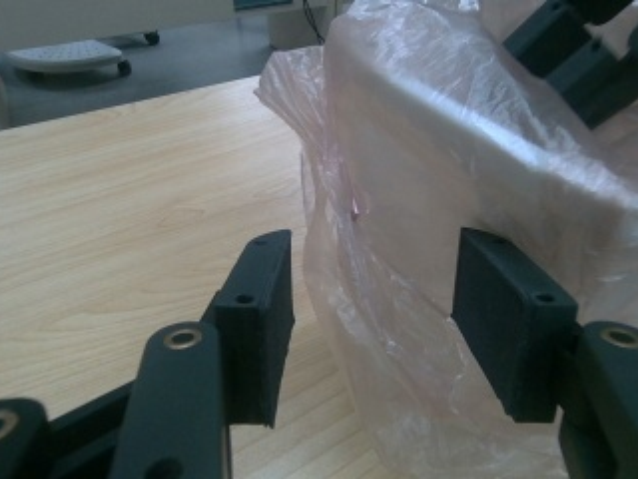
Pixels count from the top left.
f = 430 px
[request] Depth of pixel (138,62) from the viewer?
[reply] 185.3cm.
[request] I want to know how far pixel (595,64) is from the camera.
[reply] 10.6cm.
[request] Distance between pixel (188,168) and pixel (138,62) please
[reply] 179.6cm.
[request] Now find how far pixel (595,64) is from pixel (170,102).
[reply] 38.7cm.
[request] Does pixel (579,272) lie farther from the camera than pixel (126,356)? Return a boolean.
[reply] False
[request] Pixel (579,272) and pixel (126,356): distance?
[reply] 20.9cm.
